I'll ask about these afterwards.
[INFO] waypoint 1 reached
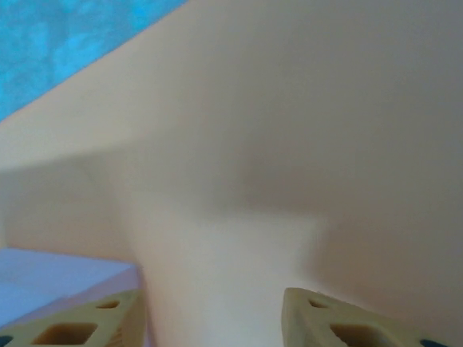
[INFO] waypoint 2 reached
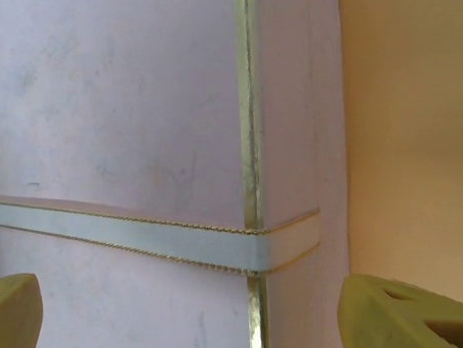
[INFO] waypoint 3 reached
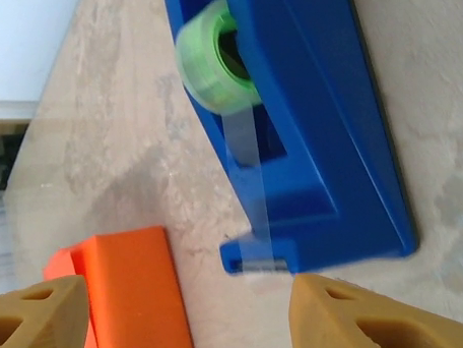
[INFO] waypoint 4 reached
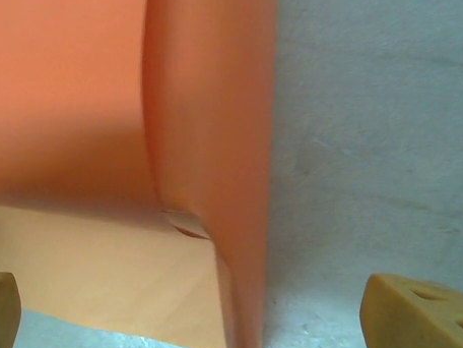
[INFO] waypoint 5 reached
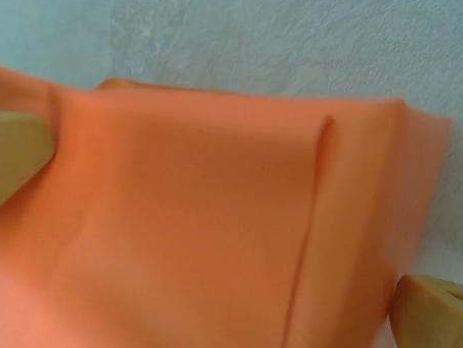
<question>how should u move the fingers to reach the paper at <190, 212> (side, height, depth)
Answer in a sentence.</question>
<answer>The displacement from the fingertips to the paper at <190, 212> in the end-effector frame is 0.0 cm left, 0.6 cm up and 2.4 cm forward.</answer>
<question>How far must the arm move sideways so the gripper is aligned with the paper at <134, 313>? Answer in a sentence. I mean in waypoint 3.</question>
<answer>For the fingers to line up with the paper at <134, 313>, the hand should shift 4.1 cm left.</answer>
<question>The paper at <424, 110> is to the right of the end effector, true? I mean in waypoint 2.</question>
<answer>yes</answer>
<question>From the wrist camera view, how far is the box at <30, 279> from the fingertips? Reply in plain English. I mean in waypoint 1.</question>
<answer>Straight-line range from the fingertips to the box at <30, 279>: 10.1 cm.</answer>
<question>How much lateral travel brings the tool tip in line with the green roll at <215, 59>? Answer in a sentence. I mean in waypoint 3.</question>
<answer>Laterally, the green roll at <215, 59> lies away from the gripper tips by 0.9 cm right.</answer>
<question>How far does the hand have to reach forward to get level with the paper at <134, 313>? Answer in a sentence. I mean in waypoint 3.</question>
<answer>Only counting the approach direction, the paper at <134, 313> is forward of the fingertip plane by 13.6 cm.</answer>
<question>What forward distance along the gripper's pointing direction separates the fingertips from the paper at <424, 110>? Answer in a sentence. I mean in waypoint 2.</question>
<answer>Counting only the direction the gripper points, the paper at <424, 110> is ahead of the jaw tips by 5.0 cm.</answer>
